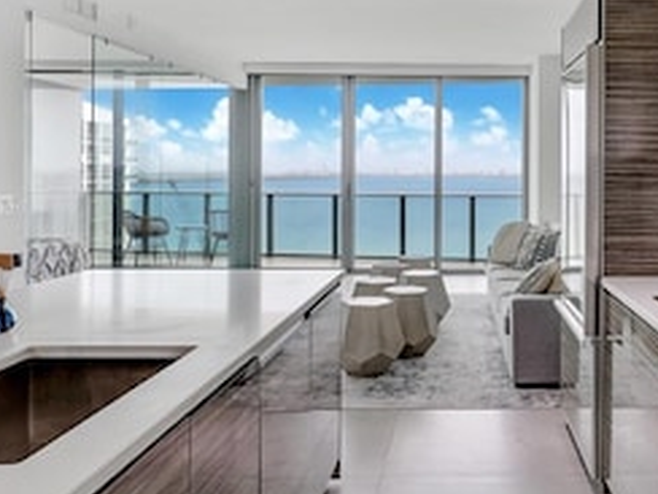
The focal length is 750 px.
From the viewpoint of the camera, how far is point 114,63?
20.2 feet

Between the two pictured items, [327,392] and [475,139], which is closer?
[327,392]

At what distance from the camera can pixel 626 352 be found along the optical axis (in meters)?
2.60

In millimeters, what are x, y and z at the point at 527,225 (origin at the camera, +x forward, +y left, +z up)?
(7521, -2060, 228)

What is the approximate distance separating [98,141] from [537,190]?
15.2 ft

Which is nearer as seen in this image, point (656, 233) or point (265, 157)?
point (656, 233)

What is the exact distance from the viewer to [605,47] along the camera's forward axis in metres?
2.86

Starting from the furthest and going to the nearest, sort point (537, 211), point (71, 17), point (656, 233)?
point (537, 211)
point (71, 17)
point (656, 233)

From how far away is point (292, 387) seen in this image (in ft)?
8.25

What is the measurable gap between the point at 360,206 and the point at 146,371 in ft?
24.5

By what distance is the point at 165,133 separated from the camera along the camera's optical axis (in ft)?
24.4

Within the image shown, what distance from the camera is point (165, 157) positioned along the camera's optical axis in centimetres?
744

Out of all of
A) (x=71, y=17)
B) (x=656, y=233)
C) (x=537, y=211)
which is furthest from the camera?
(x=537, y=211)

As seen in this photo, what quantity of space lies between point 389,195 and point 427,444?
228 inches

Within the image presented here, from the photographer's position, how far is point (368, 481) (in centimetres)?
347

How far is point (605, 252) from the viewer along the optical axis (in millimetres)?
2951

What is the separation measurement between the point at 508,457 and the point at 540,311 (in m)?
1.21

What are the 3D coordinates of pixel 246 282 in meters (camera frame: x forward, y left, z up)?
(3.13, 0.29, -0.12)

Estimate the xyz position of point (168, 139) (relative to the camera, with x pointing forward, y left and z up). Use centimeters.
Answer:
(750, 144, 106)

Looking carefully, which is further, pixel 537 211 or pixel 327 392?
pixel 537 211

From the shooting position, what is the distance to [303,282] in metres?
3.07

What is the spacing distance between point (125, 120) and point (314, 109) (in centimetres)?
337

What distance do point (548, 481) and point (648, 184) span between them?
54.8 inches
